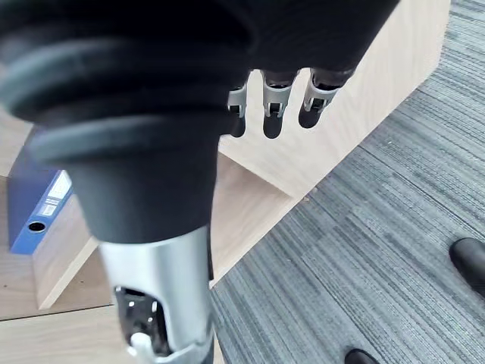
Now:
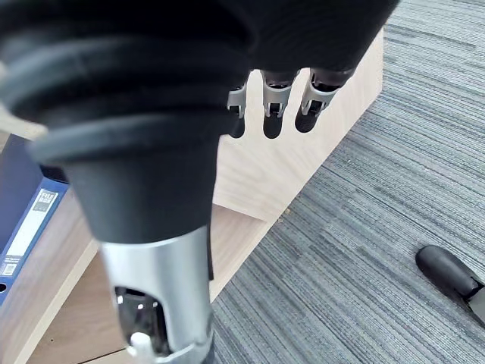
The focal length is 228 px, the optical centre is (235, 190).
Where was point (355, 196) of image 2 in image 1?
[390, 180]
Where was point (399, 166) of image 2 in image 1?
[445, 152]
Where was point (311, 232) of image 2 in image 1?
[338, 213]
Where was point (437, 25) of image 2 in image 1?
out of view
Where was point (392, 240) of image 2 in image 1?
[425, 230]
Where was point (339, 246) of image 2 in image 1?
[365, 231]
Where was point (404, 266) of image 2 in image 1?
[433, 257]
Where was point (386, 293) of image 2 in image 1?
[409, 282]
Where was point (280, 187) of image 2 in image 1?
[311, 163]
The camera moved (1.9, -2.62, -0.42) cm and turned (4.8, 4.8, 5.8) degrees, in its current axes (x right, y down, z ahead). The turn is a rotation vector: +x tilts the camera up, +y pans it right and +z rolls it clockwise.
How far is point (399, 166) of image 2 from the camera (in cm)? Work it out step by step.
In image 1: (445, 152)
Lens distortion: small
With the camera's turn undone = (445, 152) rotated by (-4.8, -4.8, -5.8) degrees = (406, 155)
Shift in y = 155 - 166 = -11 px
Pixels from centre = 155 - 190 = -35 px
Depth = (focal length · move down - pixels from centre · move ahead) / shift = (228 · (-2.62) - (-35) · (-0.42)) / (-11) = (-597.36 - 14.7) / (-11) = -612.06 / (-11) = 55.6 cm
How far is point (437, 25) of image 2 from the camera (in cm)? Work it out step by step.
In image 1: out of view, so can't triangulate
Depth by eye ≈ 57.8 cm
